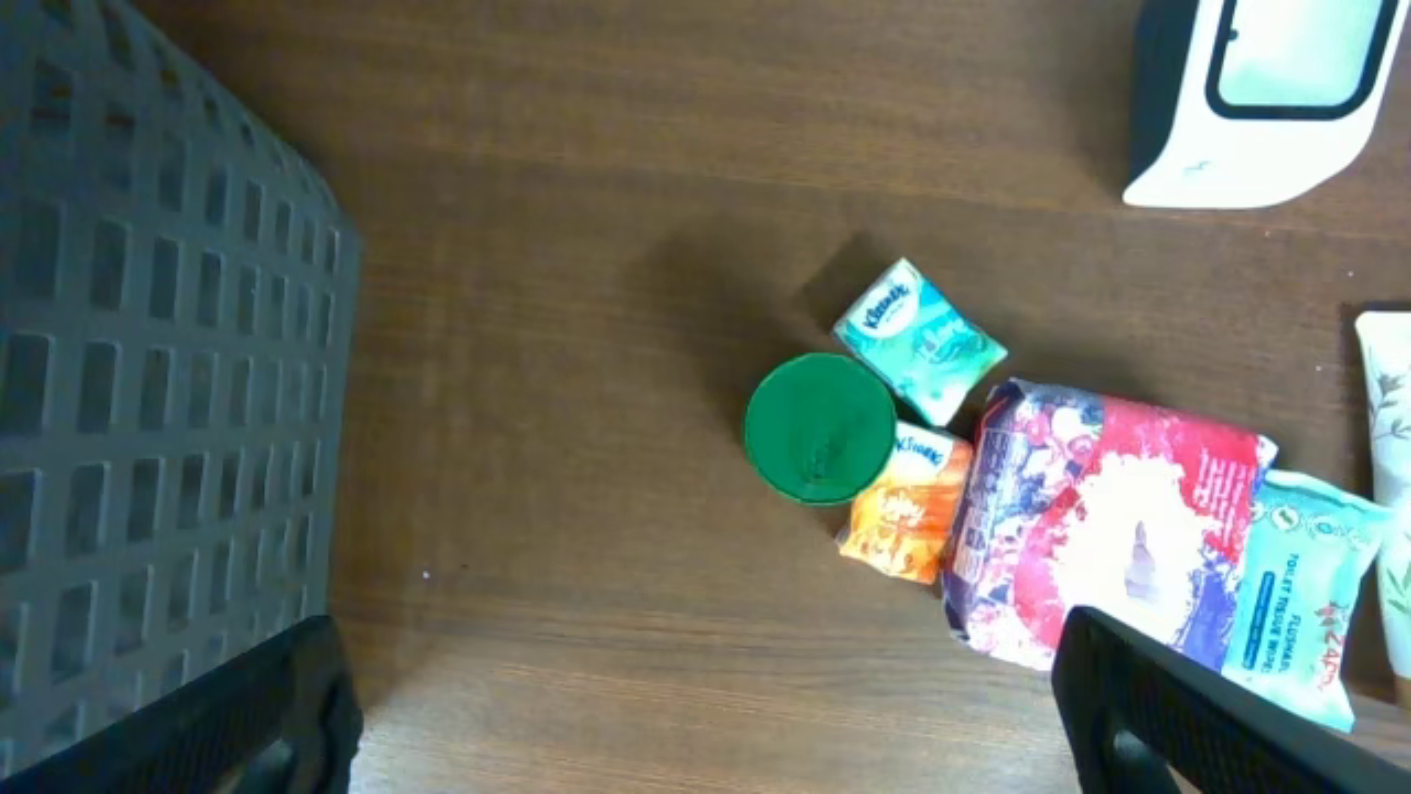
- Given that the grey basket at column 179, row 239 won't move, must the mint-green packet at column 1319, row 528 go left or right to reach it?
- Left
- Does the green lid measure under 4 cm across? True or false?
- False
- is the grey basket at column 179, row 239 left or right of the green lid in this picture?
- Left
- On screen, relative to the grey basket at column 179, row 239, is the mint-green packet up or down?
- Down
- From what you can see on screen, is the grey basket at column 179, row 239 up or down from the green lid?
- Up
